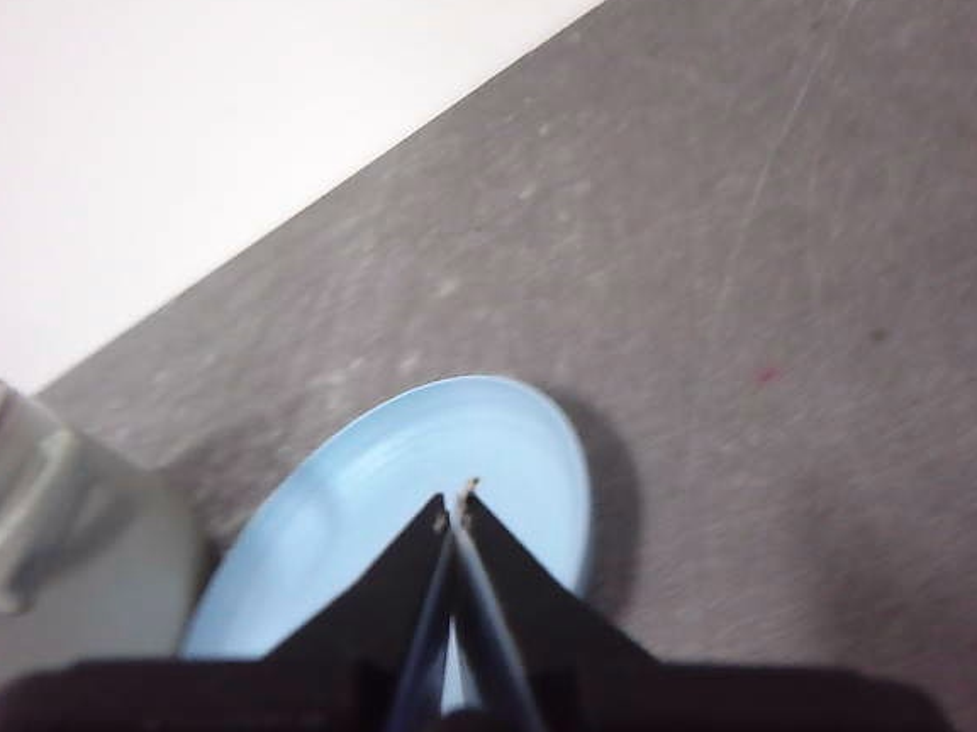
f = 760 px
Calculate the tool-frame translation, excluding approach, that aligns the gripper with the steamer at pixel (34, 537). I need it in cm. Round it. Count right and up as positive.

(-15, -9)

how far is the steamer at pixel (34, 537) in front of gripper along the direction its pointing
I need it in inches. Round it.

5

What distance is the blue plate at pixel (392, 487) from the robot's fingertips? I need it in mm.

231

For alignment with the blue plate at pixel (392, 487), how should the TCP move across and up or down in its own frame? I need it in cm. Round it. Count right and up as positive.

(-3, -11)

